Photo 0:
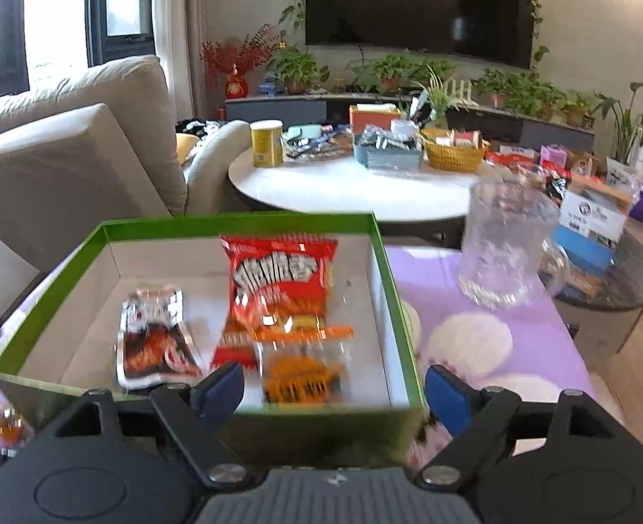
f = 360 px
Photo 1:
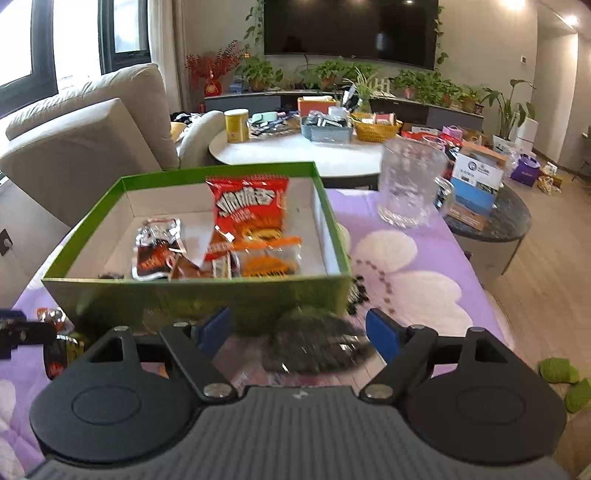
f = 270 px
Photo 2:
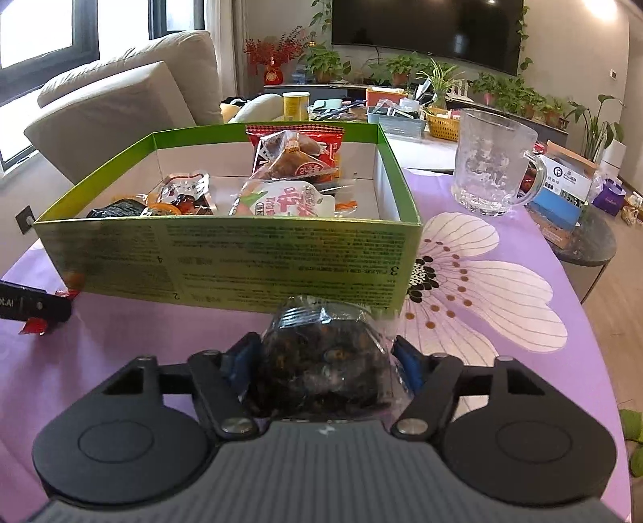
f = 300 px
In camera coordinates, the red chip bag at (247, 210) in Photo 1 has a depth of 27.4 cm.
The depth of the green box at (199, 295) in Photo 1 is 17.7 cm.
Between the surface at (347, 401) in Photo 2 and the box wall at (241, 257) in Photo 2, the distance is 8.6 cm.
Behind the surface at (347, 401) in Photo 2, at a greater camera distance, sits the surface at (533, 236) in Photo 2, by 14.7 cm.
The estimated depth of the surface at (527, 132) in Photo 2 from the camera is 22.6 cm.
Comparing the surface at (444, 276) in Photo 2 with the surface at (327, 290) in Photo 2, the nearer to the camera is the surface at (327, 290) in Photo 2.
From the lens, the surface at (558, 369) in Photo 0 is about 23.9 cm away.
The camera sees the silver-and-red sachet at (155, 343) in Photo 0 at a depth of 25.3 cm.
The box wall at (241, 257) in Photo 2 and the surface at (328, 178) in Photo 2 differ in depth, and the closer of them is the box wall at (241, 257) in Photo 2.
